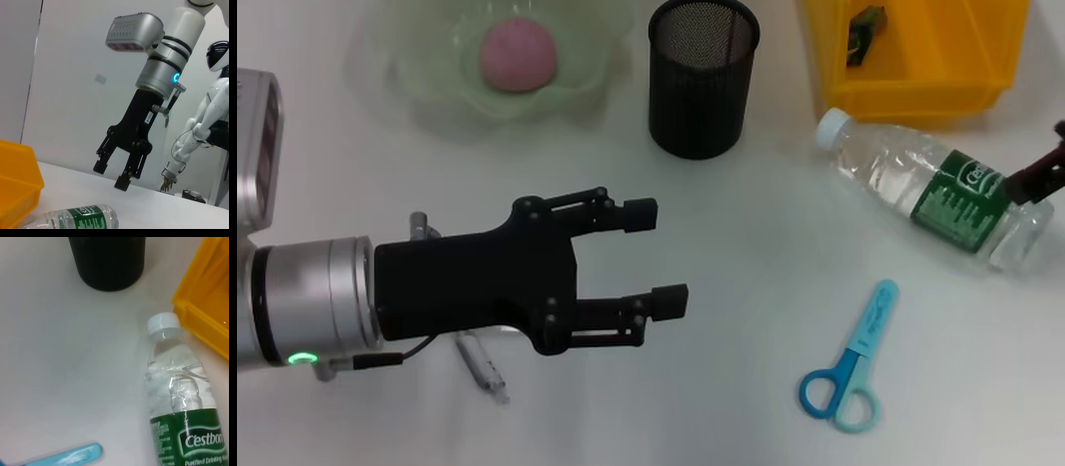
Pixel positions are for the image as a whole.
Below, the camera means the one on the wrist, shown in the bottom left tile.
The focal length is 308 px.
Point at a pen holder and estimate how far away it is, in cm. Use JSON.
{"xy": [105, 252], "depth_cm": 28.7}
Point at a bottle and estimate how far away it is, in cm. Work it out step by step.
Location: (183, 405)
Opposite edges: (147, 399), (209, 386)
Apparent size = sqrt((209 - 147)^2 + (399 - 386)^2) = 63 px
Physical size ≈ 5.7 cm
Depth = focal length * physical size / apparent size = 308 * 5.7 / 63 = 27.9 cm
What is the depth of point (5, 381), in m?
0.312
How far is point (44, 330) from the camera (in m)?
0.332
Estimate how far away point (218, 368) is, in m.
0.318
